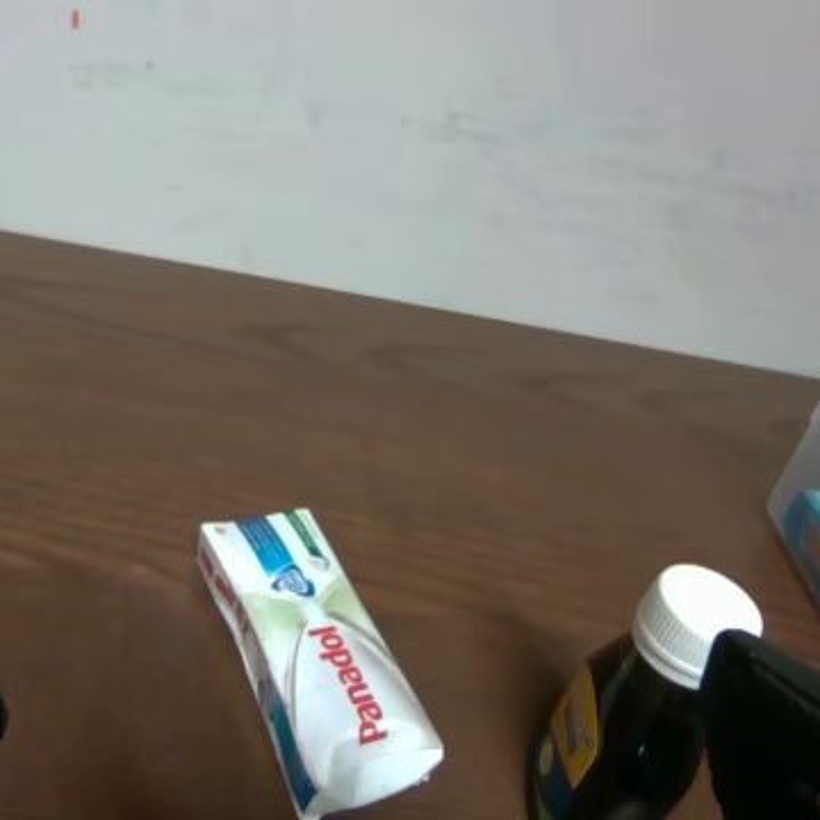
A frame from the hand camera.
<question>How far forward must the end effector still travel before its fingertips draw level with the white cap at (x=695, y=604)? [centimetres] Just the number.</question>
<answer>9.1</answer>
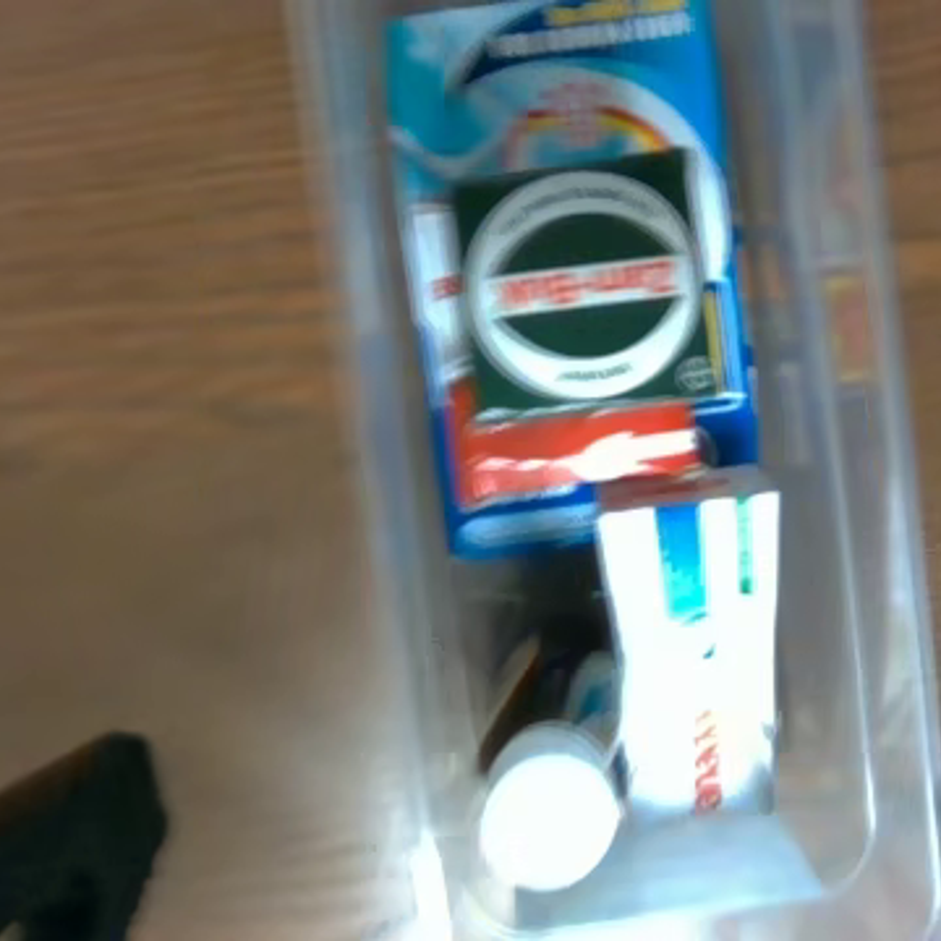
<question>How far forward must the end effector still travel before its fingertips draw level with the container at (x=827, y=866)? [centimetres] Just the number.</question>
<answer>11.0</answer>
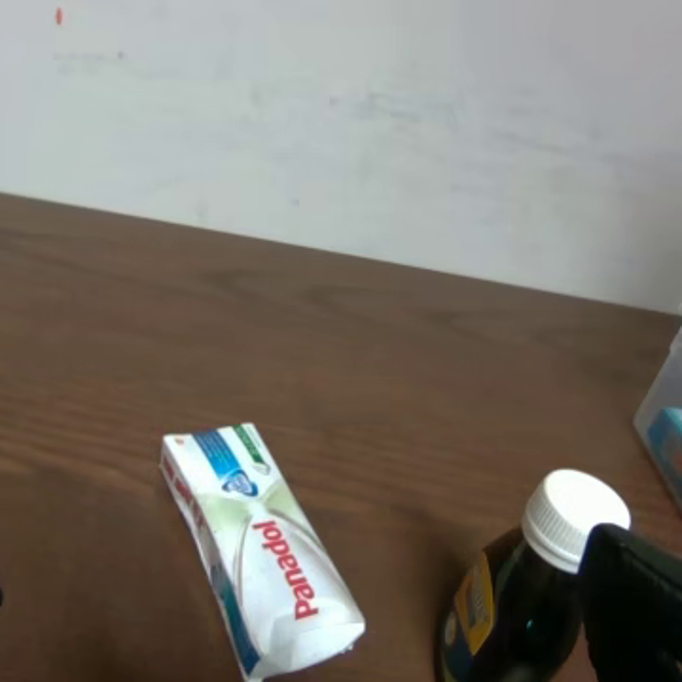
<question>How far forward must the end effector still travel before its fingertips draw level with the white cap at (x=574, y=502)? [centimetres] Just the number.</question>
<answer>9.1</answer>
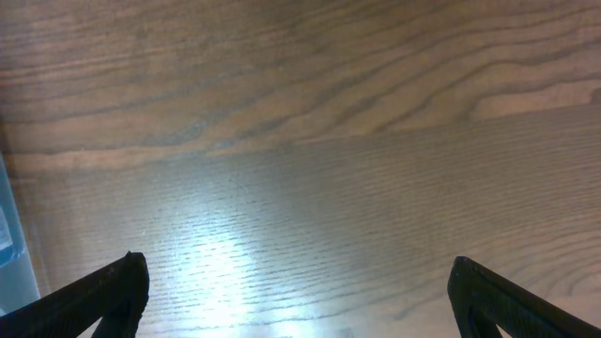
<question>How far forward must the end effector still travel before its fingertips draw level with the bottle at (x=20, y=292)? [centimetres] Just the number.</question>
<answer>11.9</answer>
